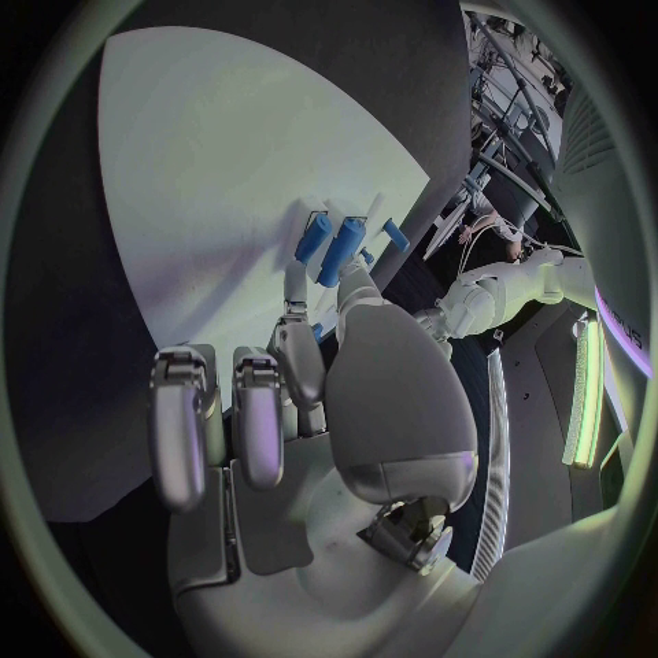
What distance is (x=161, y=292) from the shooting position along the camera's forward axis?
0.082 metres

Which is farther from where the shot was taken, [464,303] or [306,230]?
[464,303]

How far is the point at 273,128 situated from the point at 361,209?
0.430 feet

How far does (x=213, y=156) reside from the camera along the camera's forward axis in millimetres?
61

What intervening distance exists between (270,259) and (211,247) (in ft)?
0.177

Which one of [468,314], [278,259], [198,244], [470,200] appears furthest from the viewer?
[470,200]

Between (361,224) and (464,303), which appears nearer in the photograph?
(361,224)

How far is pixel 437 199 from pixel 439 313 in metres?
0.266

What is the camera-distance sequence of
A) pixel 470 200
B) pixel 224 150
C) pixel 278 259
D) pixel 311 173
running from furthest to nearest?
1. pixel 470 200
2. pixel 278 259
3. pixel 311 173
4. pixel 224 150

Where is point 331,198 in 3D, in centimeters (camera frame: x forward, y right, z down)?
(13.9, 0.5, -8.7)

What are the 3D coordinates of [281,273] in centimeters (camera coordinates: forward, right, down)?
(16.6, -4.0, -4.1)

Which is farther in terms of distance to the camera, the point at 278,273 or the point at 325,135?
the point at 278,273

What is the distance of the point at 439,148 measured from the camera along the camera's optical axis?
20.3cm

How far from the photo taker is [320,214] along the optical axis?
120 millimetres

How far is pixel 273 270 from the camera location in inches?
6.06

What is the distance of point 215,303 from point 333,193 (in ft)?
0.387

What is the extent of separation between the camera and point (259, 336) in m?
0.218

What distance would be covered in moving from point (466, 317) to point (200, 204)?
0.420 metres

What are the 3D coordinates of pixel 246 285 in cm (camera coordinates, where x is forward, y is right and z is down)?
(14.0, -6.4, -2.8)

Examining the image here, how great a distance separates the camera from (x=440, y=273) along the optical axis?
6.865 ft

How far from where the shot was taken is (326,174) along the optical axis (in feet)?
0.386

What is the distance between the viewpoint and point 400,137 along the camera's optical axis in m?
0.137

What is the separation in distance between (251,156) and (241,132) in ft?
0.042
